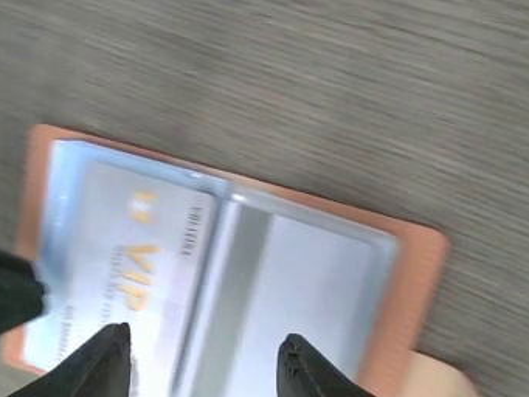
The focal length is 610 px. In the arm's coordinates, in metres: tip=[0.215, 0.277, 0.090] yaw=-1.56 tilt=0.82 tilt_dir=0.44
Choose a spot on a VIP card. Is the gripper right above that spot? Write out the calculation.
VIP card: pixel (140, 265)
Going straight down, the gripper lands at: (284, 299)
Offset right in the picture ~ -0.056 m
Offset up in the picture ~ 0.009 m
Picture right, in the arm's axes = (cos(yaw), sin(yaw)) = (cos(-1.56), sin(-1.56)) = (0.011, -1.000)
Picture up, in the arm's axes = (-sin(yaw), cos(yaw)) = (1.000, 0.011)
Move = offset right * picture right + offset up * picture up = -0.056 * (0.011, -1.000) + 0.009 * (1.000, 0.011) = (0.008, 0.056) m
New position = tip + move = (0.215, 0.277) + (0.008, 0.056) = (0.223, 0.333) m
Length of the move = sqrt(0.008**2 + 0.056**2) = 0.057 m
Lined up (within 0.02 m)? 0.057 >= 0.02, so no
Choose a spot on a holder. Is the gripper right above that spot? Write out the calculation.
Holder: pixel (419, 281)
Going straight down, the gripper lands at: (284, 299)
Offset right in the picture ~ 0.043 m
Offset up in the picture ~ 0.010 m
Picture right, in the arm's axes = (cos(yaw), sin(yaw)) = (cos(-1.56), sin(-1.56)) = (0.011, -1.000)
Picture up, in the arm's axes = (-sin(yaw), cos(yaw)) = (1.000, 0.011)
Move = offset right * picture right + offset up * picture up = 0.043 * (0.011, -1.000) + 0.010 * (1.000, 0.011) = (0.010, -0.043) m
New position = tip + move = (0.215, 0.277) + (0.010, -0.043) = (0.225, 0.234) m
Length of the move = sqrt(0.010**2 + (-0.043)**2) = 0.044 m
Lined up (within 0.02 m)? 0.044 >= 0.02, so no
